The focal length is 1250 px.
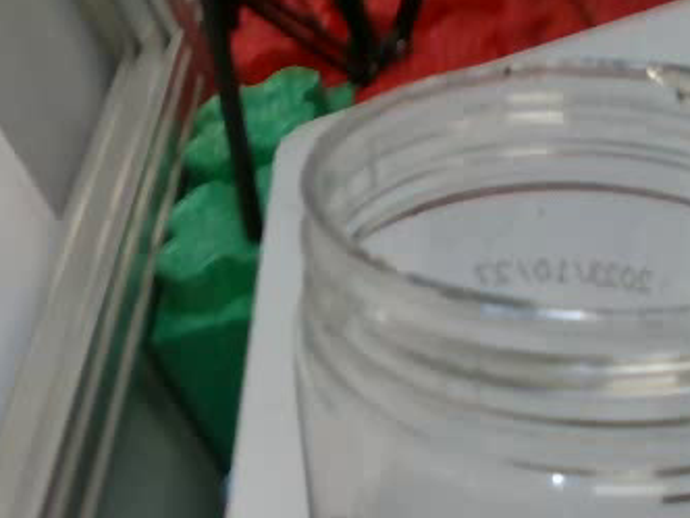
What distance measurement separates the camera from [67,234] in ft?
3.006

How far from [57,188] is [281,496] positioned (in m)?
0.455

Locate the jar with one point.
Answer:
(593, 419)

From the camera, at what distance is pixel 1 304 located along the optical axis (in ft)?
2.778

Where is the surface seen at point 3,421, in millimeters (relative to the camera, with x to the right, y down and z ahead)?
(-209, 99, 756)

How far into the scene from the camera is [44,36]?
40.50 inches

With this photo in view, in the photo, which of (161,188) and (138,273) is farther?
(161,188)

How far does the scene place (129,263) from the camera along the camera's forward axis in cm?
89.9

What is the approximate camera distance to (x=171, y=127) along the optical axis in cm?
106.2

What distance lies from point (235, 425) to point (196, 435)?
0.114 meters

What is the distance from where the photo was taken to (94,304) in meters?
0.829

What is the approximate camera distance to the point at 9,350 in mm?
830

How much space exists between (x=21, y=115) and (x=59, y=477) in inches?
14.10

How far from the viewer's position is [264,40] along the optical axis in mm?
1151

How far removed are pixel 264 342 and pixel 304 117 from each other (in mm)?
366

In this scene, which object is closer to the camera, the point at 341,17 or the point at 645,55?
the point at 645,55

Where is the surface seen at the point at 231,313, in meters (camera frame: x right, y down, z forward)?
(-0.082, 0.039, 0.911)
